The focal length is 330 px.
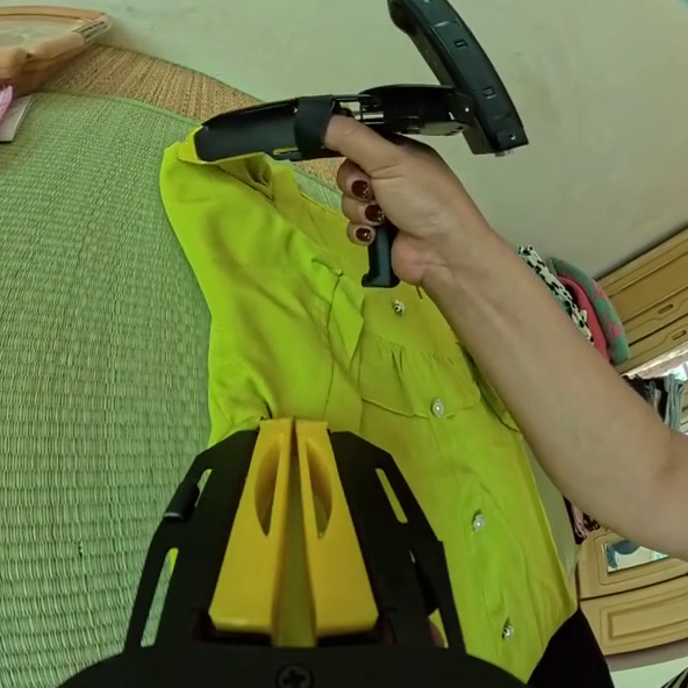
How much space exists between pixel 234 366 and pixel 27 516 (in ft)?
0.586

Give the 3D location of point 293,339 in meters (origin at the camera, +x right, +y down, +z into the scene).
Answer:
(-0.046, -0.004, 0.300)

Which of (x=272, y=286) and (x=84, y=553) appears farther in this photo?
(x=272, y=286)

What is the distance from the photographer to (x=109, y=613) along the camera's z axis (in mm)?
102

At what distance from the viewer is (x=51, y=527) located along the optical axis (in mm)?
111

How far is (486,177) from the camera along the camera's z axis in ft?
3.766

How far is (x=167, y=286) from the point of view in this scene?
0.260m

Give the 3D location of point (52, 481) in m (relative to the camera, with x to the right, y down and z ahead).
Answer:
(-0.166, 0.068, 0.125)

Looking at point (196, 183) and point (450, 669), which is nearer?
point (450, 669)

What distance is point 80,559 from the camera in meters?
0.111

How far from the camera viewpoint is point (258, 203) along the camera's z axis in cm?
37.6

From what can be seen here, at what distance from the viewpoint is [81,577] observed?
0.105 metres

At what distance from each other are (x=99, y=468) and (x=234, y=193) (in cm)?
32.4

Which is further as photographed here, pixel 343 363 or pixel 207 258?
pixel 343 363

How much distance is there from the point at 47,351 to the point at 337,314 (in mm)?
295

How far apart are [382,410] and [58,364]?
1.055ft

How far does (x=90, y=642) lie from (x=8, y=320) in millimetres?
216

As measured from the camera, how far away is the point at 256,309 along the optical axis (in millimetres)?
289

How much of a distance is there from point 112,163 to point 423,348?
0.507 meters

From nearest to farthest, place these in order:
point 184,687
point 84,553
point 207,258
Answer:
point 184,687, point 84,553, point 207,258

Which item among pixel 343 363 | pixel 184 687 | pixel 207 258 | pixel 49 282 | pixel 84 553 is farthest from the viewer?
pixel 343 363

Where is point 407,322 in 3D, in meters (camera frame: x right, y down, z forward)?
(0.105, -0.038, 0.548)

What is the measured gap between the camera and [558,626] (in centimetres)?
46.8
